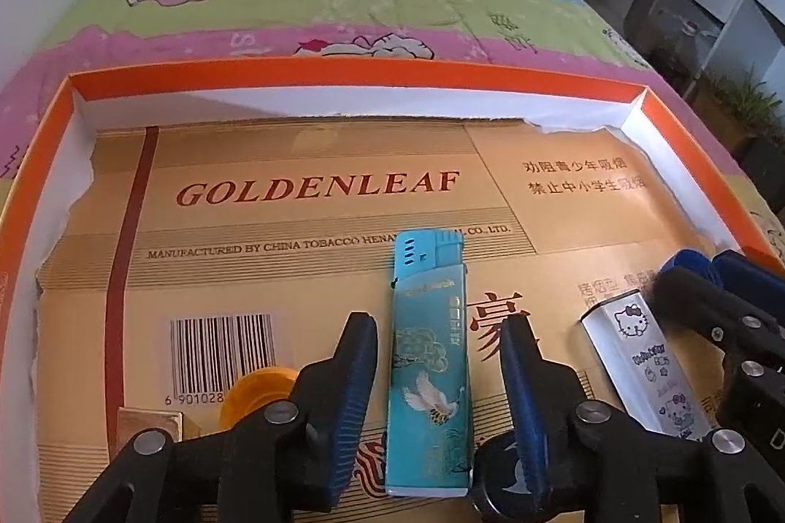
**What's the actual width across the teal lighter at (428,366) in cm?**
2.1 centimetres

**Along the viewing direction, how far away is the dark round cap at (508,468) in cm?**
10.6 centimetres

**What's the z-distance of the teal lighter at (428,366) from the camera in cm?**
11.9 centimetres

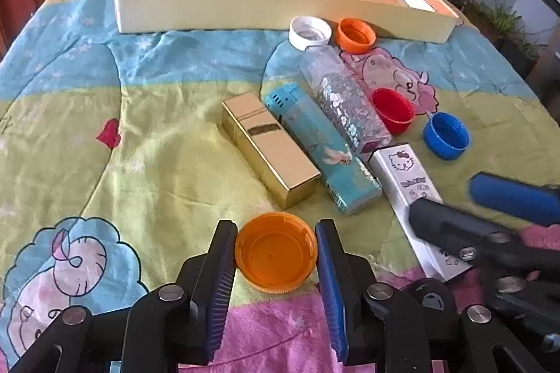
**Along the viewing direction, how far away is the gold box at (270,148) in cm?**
15.1 centimetres

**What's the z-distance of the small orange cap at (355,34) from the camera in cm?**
25.3 centimetres

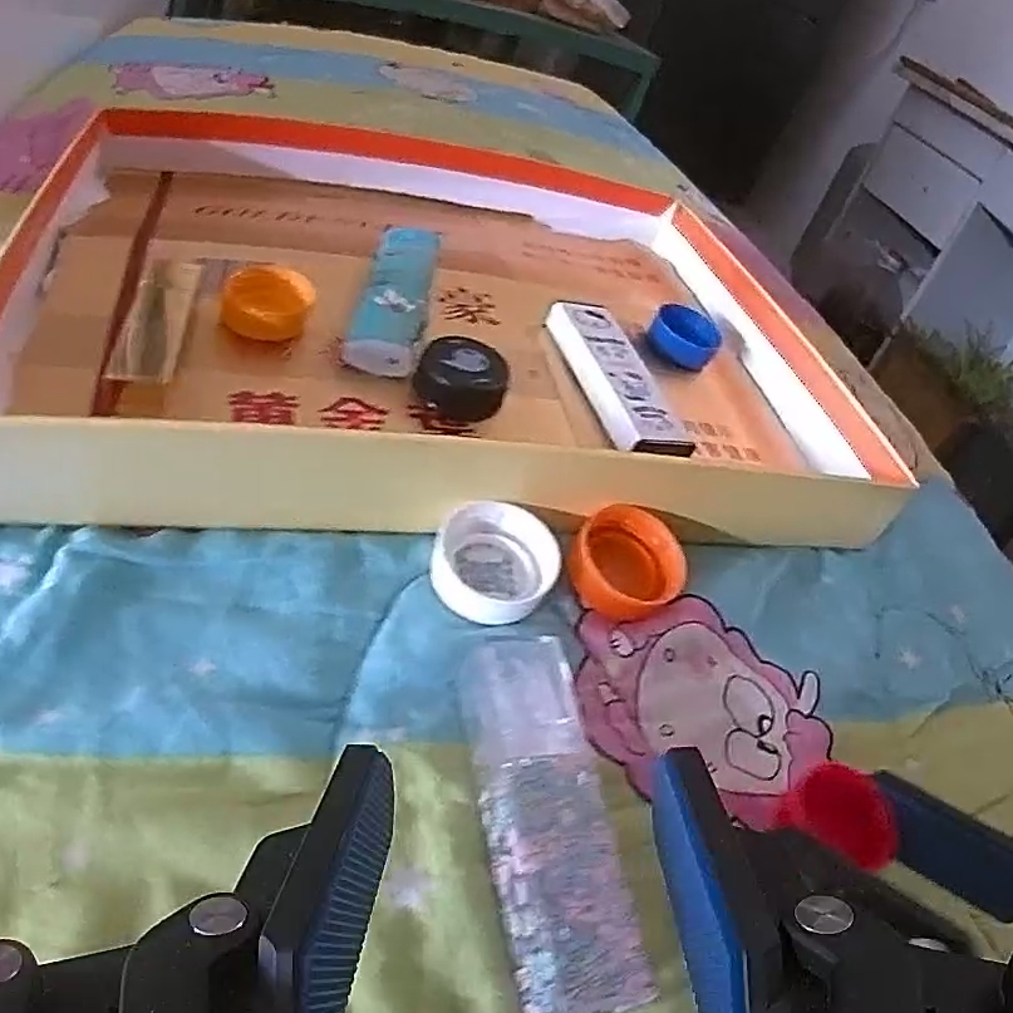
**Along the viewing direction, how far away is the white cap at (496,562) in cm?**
19.7 centimetres

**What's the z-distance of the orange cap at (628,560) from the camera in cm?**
21.6 centimetres

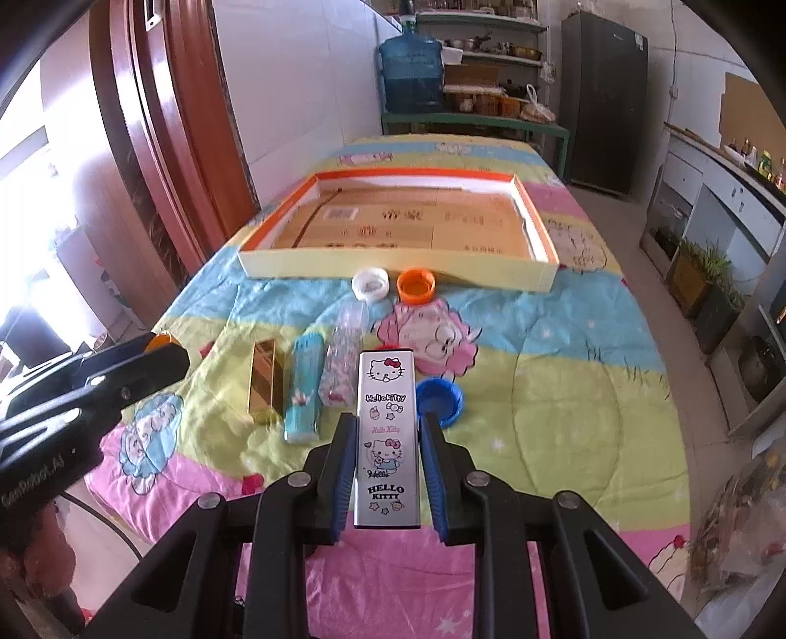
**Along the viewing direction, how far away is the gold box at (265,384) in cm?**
18.7 centimetres

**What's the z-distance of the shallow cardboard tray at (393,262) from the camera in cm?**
25.0 centimetres

